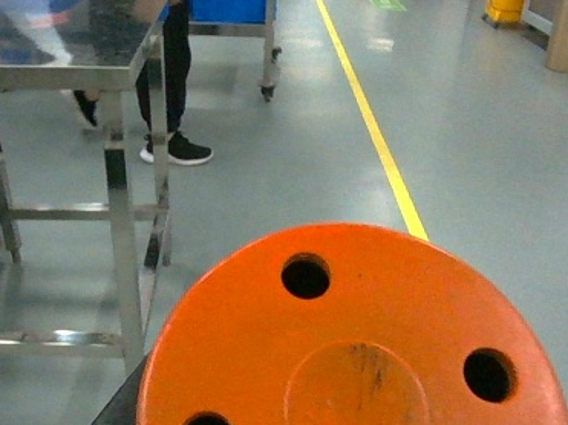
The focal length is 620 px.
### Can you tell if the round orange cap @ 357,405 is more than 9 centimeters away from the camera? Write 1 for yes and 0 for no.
0

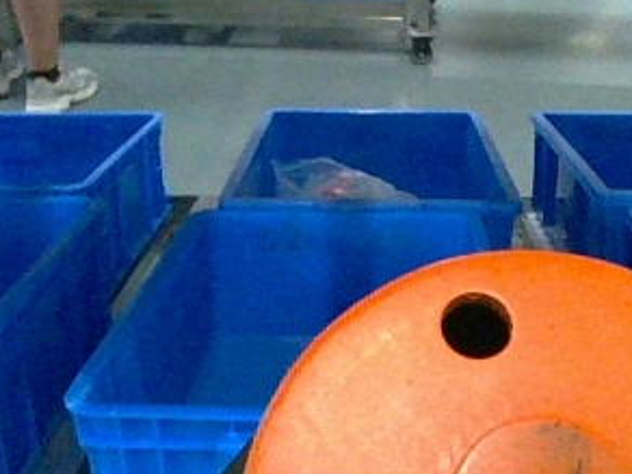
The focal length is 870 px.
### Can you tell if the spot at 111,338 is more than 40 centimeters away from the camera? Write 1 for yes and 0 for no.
1

